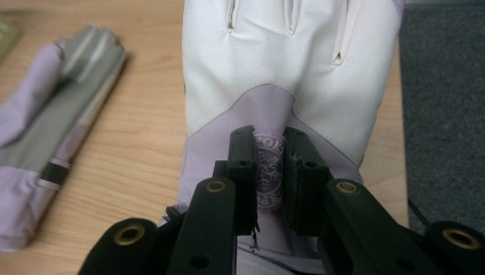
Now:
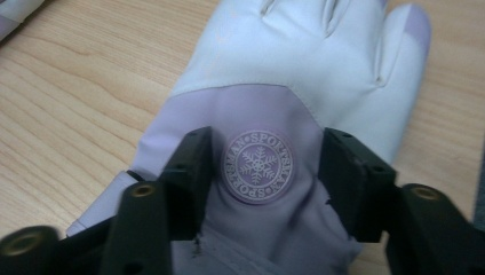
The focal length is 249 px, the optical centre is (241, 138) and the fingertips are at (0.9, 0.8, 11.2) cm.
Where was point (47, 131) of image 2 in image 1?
[131, 188]
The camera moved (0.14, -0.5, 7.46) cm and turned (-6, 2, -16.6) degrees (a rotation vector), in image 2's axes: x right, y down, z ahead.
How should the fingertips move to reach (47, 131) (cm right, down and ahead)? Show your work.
Match in image 1: (131, 188)
Lens distortion: small
Without the rotation = (131, 188) rotated by (6, -2, 16.6) degrees = (115, 127)
Disparity in x = 115 - 47 = 68 px
Pixels from centre = 115 - 241 = -126 px
Depth = (focal length · move right - pixels from centre · move ahead) / disparity = (249 · 0.14 - (-126) · 7.46) / 68 = (34.86 - (-939.96)) / 68 = 974.82 / 68 = 14.3 cm
Right of the camera ≈ -11.3 cm
Down from the camera ≈ -0.4 cm
From the fingertips = (right, down, depth) - fingertips = (-11.3, -0.4, 14.3) - (0.9, 0.8, 11.2) = (-12.2, -1.2, 3.1) cm
Between the fingers? no
